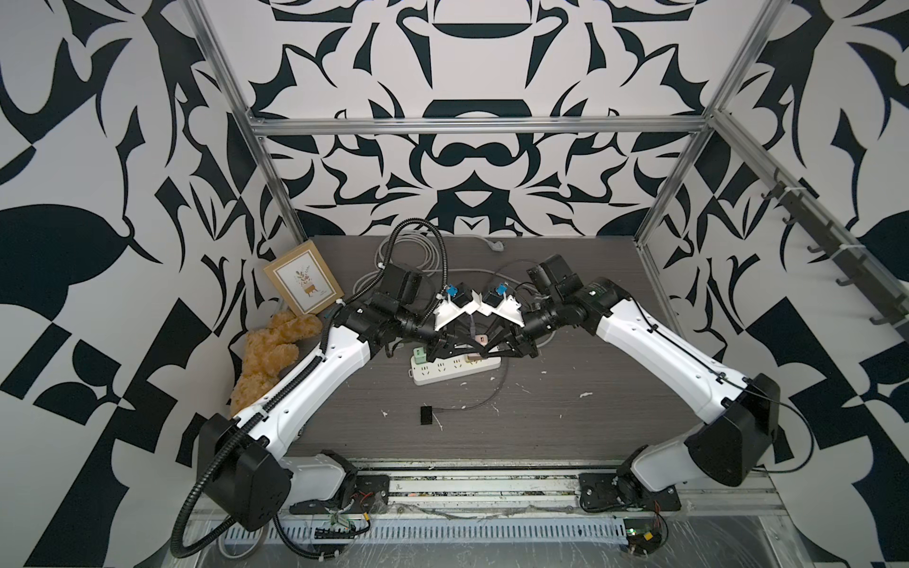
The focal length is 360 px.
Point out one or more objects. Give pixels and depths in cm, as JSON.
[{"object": "wooden picture frame", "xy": [301, 277], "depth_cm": 98.6}]
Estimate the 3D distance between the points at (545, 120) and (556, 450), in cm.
82.6
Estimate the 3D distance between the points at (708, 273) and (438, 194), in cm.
79.2
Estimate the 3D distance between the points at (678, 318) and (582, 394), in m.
0.449
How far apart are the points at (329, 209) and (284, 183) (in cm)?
15.1
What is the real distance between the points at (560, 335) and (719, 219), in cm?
49.6
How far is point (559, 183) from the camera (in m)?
1.115
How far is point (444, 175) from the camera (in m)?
1.082
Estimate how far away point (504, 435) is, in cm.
83.8
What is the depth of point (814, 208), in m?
0.657
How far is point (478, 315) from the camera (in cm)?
62.4
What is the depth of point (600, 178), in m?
1.095
